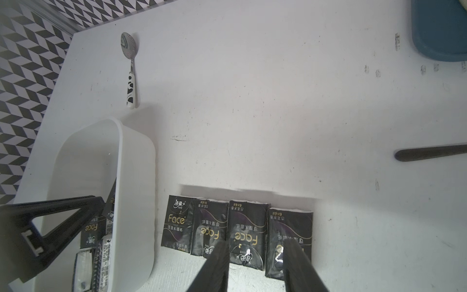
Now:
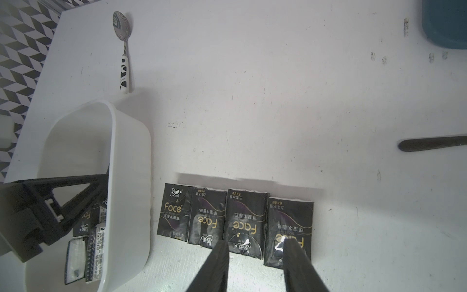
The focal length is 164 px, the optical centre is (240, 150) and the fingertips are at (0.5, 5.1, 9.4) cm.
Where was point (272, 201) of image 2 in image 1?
[272, 212]
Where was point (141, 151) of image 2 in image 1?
[146, 165]
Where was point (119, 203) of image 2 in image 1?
[125, 215]
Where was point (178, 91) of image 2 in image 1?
[182, 105]
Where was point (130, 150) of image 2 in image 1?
[136, 164]
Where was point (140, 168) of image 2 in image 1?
[145, 180]
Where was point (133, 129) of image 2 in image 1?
[139, 143]
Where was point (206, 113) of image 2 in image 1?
[208, 126]
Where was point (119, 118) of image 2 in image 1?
[126, 133]
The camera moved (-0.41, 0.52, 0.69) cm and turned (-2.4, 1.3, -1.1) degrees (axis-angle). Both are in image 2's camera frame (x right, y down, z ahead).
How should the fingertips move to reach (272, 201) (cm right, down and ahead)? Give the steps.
Match in image 1: (272, 212)
Lens distortion: small
Without the rotation = (272, 212) rotated by (2.4, -1.3, 1.1) degrees = (267, 205)
Disparity in x = 267 − 272 = -5 px, too small to triangulate
Estimated depth ≈ 16.8 cm
Right of the camera ≈ 3.3 cm
Down from the camera ≈ 4.9 cm
From the fingertips = (right, down, depth) − fingertips = (3.3, 4.9, 16.8) − (0.5, 5.1, 9.4) = (2.8, -0.2, 7.4) cm
Between the fingers? no
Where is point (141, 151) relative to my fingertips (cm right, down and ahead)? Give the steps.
Match in image 1: (146, 165)
Lens distortion: small
Without the rotation = (146, 165) rotated by (2.4, -1.3, 1.1) degrees = (141, 156)
Disparity in y = 156 − 151 = 5 px, too small to triangulate
Estimated depth ≈ 23.3 cm
Right of the camera = (x − centre x) × depth / focal length = (141 − 240) × 23.3 / 164 = -14.1 cm
Down from the camera = (y − centre y) × depth / focal length = (151 − 150) × 23.3 / 164 = 0.1 cm
From the fingertips = (right, down, depth) − fingertips = (-14.1, 0.1, 23.3) − (0.5, 5.1, 9.4) = (-14.6, -5.0, 13.9) cm
Between the fingers? no
